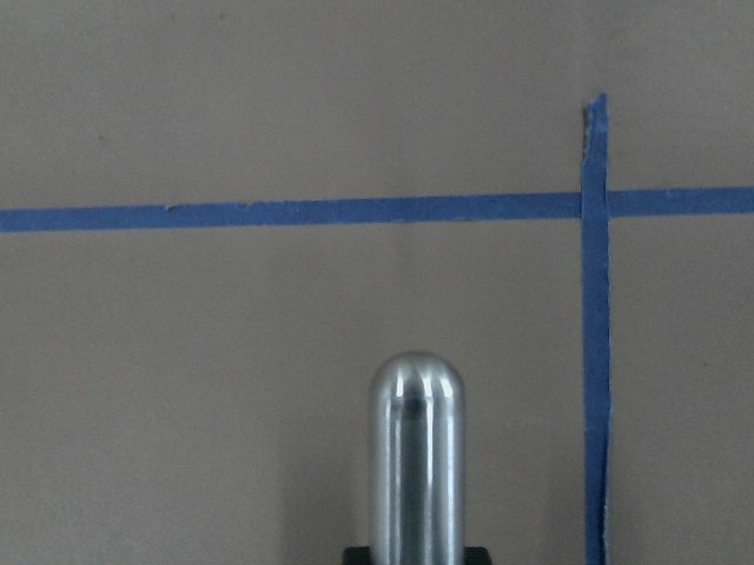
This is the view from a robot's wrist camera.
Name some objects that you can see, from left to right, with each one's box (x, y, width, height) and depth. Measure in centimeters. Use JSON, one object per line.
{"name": "blue tape", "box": [0, 193, 581, 39], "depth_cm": 20.5}
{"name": "blue tape", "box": [582, 94, 29, 471], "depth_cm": 20.2}
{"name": "blue tape", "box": [608, 187, 146, 30], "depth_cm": 20.0}

